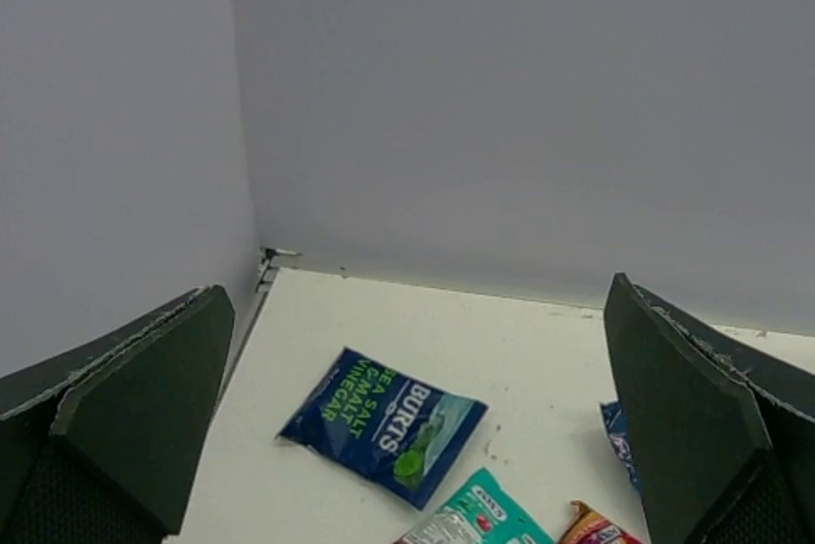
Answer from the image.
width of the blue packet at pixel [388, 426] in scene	11.1cm
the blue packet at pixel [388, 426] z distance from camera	67.7cm
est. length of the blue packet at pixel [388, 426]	16.4cm
